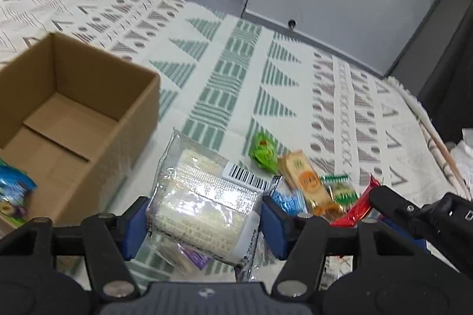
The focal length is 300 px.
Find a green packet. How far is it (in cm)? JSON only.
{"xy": [263, 150], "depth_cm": 35.3}
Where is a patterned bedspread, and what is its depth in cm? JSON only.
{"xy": [228, 57], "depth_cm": 50.4}
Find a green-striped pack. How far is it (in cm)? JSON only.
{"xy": [342, 188], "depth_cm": 35.2}
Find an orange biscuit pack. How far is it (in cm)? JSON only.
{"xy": [306, 181], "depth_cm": 33.7}
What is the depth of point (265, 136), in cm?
37.4
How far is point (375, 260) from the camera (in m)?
0.064
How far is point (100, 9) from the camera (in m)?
0.532
